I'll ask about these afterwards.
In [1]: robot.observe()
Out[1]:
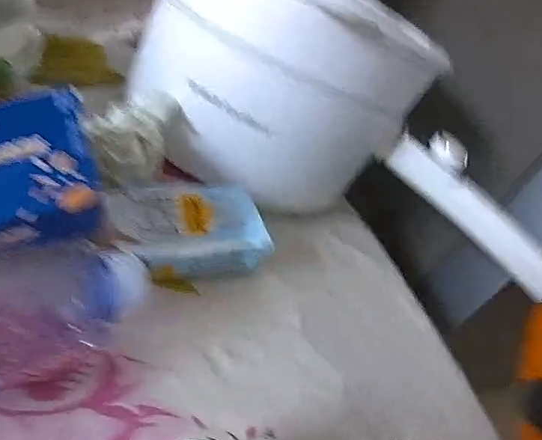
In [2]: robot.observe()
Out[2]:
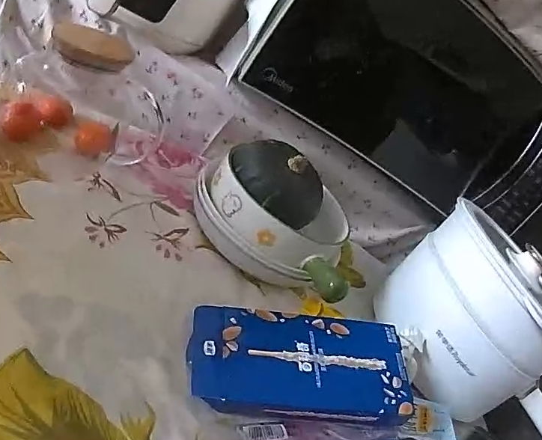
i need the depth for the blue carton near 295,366 about 34.5 cm
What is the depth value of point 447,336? about 46.2 cm
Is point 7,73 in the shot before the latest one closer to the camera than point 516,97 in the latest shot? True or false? true
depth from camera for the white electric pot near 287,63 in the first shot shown about 29.0 cm
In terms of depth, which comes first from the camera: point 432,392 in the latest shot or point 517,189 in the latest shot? point 432,392 in the latest shot
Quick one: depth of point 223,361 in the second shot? about 33.2 cm
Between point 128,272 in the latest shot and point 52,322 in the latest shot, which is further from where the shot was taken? point 128,272 in the latest shot
